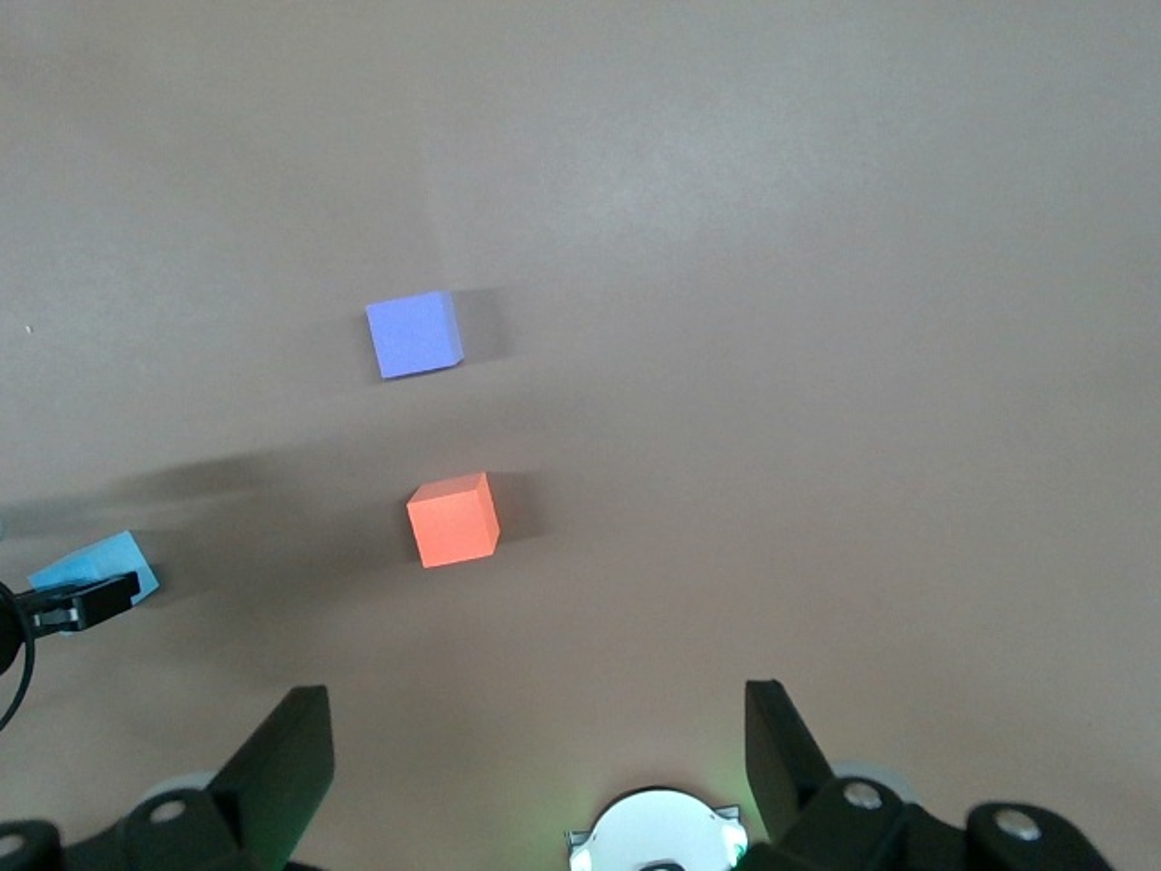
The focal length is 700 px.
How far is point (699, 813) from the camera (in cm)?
72.1
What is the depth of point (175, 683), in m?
0.70
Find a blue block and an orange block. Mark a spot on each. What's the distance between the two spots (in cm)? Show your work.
Blue block: pixel (412, 327), depth: about 56.1 cm
Orange block: pixel (454, 512), depth: about 59.8 cm
Offset in the image plane: about 15.4 cm
Depth offset = 59.8 - 56.1 = 3.7 cm
Straight-line distance = sqrt(offset in the image plane^2 + depth offset^2) = sqrt(15.4^2 + 3.7^2) = 15.8 cm
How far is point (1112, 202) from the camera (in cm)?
60.3
